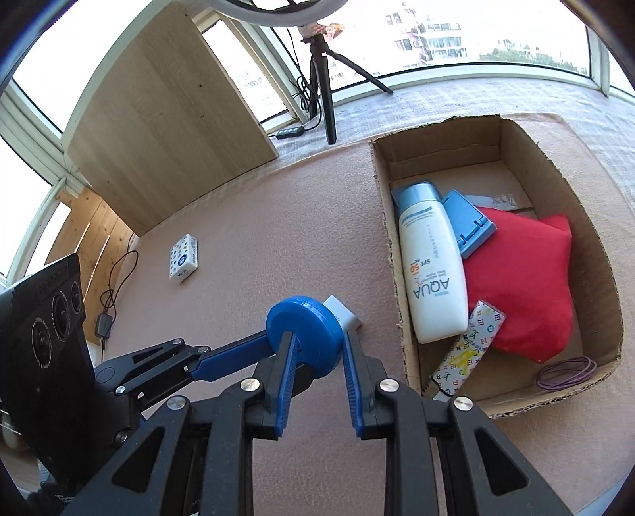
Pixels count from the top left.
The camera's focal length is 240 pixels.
Operator: I want to know how far pixel (343, 136) is from the camera.
Robot: approximately 37.0 cm
Operator: nearer the camera? pixel (404, 439) or pixel (305, 214)
Robot: pixel (404, 439)
Operator: Along the viewing direction, how far away is pixel (499, 169)?
Robot: approximately 20.8 cm
Operator: Which is at a greater distance from the camera, pixel (408, 415) or pixel (383, 85)?
Robot: pixel (383, 85)
Operator: From the camera's point of view, is pixel (424, 297) more than 30 cm away?
Robot: no
Operator: I'd like to know the distance between pixel (305, 214) and pixel (343, 136).
Robot: approximately 17.7 cm
